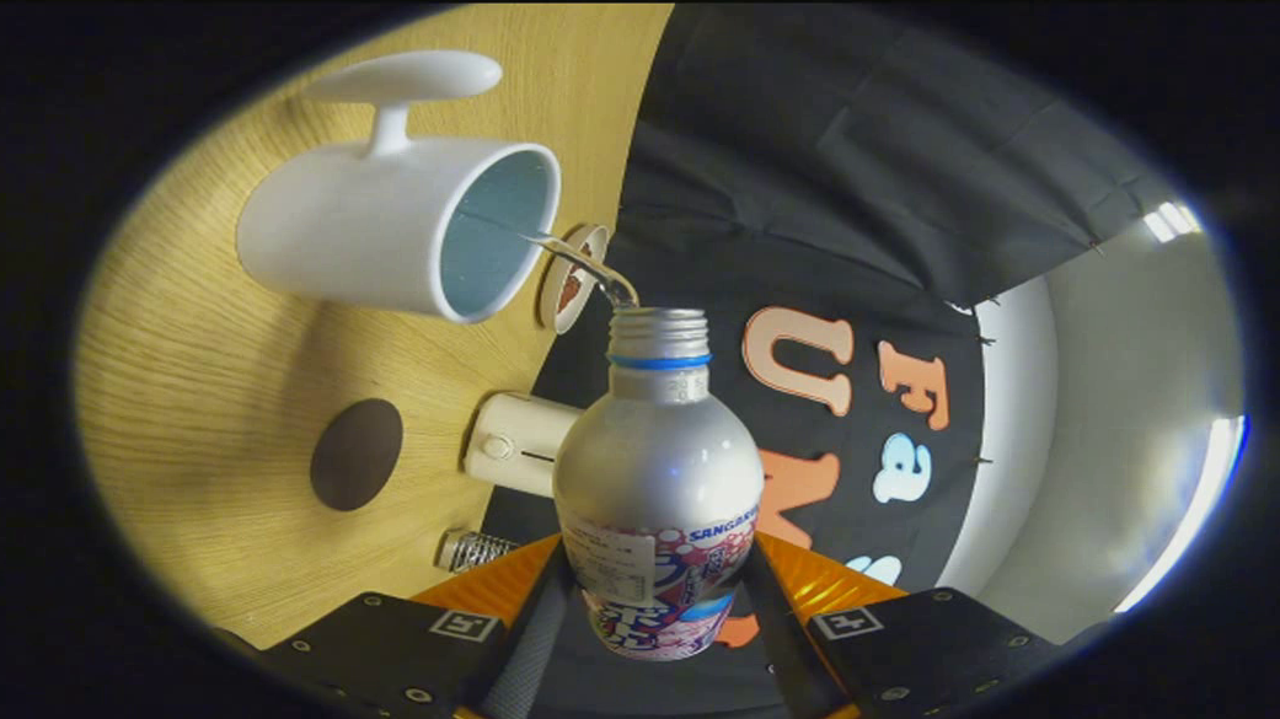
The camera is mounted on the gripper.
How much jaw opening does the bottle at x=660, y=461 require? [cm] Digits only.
6.0
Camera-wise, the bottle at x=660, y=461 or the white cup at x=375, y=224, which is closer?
white cup
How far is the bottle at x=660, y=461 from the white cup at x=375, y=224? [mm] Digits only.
96
